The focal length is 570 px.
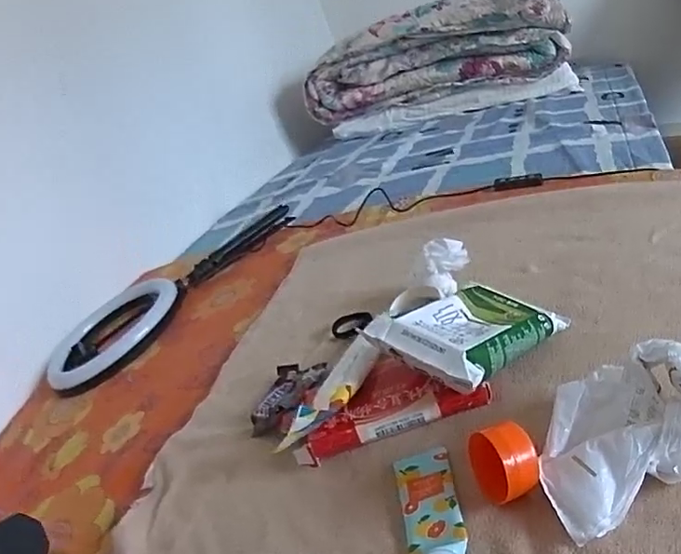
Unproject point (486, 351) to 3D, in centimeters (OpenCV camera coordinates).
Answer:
(9.6, 4.8, 36.6)

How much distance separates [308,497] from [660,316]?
0.300 metres

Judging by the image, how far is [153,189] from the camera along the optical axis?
1.186m

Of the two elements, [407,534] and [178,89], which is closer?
[407,534]

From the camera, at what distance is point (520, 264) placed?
0.543m

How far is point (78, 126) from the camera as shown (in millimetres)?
1024

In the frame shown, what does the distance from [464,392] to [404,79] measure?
4.132 feet

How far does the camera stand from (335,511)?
351 millimetres

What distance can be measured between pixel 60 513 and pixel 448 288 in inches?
17.65

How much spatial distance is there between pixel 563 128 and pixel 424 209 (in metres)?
0.424

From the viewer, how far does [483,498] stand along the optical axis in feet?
1.025

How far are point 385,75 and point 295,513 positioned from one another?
1.327 meters

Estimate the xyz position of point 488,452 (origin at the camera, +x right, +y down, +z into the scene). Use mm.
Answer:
(82, 96, 298)

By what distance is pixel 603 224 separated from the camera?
556mm

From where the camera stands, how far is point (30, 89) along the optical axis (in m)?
0.925

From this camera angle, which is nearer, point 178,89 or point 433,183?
point 433,183

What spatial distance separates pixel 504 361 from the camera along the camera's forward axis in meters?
0.378

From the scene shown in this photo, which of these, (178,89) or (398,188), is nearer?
(398,188)

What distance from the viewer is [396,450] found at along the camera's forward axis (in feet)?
1.235

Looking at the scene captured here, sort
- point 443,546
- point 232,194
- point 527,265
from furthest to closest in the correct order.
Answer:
1. point 232,194
2. point 527,265
3. point 443,546

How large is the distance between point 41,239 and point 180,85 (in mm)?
545

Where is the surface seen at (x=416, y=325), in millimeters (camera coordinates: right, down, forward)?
(52, 33, 393)

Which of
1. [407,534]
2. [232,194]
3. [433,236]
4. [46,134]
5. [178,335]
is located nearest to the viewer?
[407,534]
